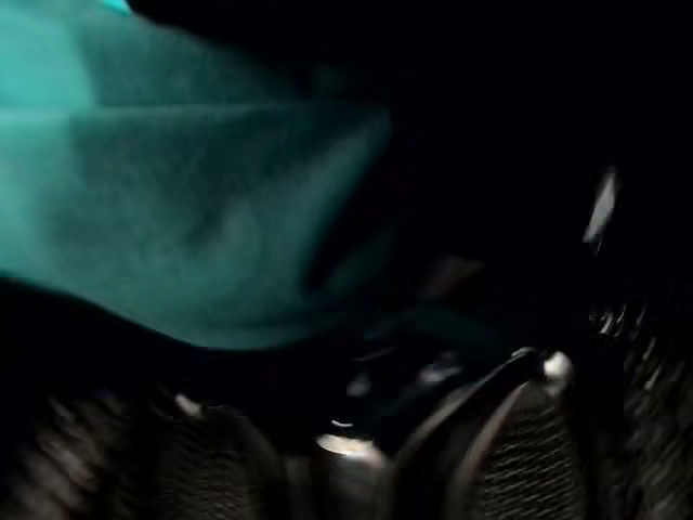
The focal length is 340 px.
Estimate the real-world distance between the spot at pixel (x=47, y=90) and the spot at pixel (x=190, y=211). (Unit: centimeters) 3.0 centimeters
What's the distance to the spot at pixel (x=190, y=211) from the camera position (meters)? 0.057 meters
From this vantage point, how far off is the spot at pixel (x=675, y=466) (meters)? 0.064 meters
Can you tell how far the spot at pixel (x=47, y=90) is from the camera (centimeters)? 5.5 centimeters
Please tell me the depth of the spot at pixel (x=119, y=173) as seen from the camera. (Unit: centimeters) 5.5 centimeters
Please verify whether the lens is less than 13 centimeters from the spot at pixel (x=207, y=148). yes
